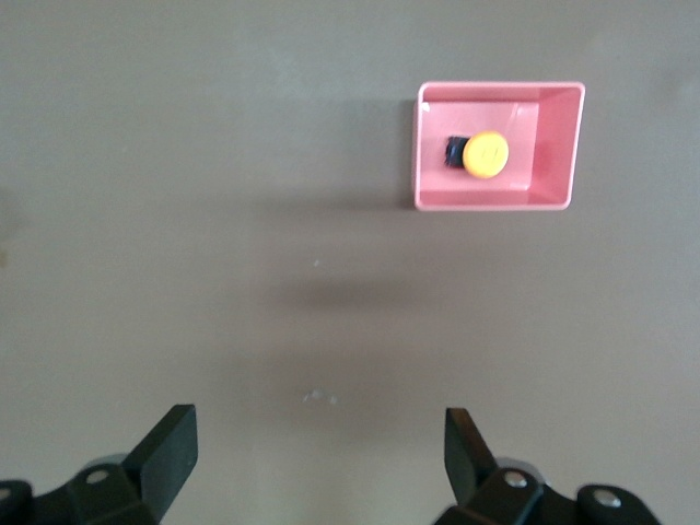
Q1. distance camera the spot at [74, 82]
(Unit: cm)
A1. 41.0 centimeters

Q2. distance camera the yellow button at [483, 153]
(Unit: cm)
A2. 36.1 centimeters

Q3. distance camera the spot at [586, 391]
(Unit: cm)
A3. 52.4 centimeters

Q4. distance camera the spot at [89, 213]
(Unit: cm)
A4. 44.6 centimeters

Q5. distance camera the spot at [574, 141]
(Unit: cm)
A5. 37.2 centimeters

